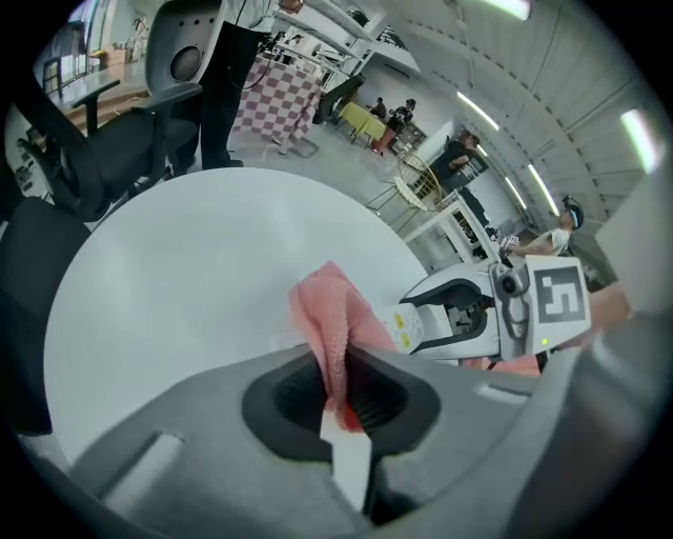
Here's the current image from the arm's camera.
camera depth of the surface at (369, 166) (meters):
2.3
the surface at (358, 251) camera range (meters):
0.2
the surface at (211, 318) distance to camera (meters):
0.1
